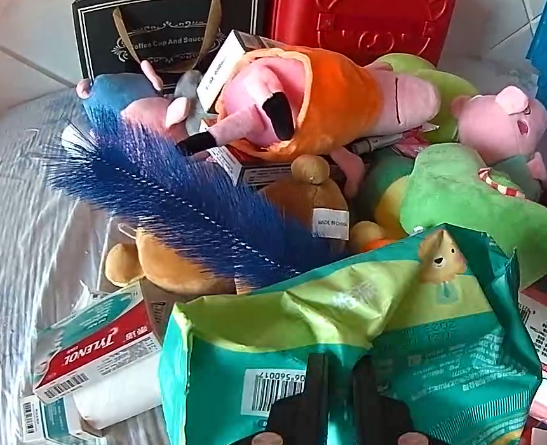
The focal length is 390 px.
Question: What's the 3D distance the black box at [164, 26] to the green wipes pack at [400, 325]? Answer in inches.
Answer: 21.1

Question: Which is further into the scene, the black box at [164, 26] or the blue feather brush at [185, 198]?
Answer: black box

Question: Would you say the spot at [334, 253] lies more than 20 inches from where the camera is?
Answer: No.

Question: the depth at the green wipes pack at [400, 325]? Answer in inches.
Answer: 4.6

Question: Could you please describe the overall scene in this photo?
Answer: A pile of colourful plush toys sits on a shiny, silvery surface, together with small boxes, a blue bristly brush and a green plastic package. A black bag and a red object stand behind the pile. Two dark gripper jaws are visible at the bottom edge.

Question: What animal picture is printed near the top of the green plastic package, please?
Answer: A cartoon bear or dog

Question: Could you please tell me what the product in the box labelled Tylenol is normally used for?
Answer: It is normally used to relieve pain and reduce fever.

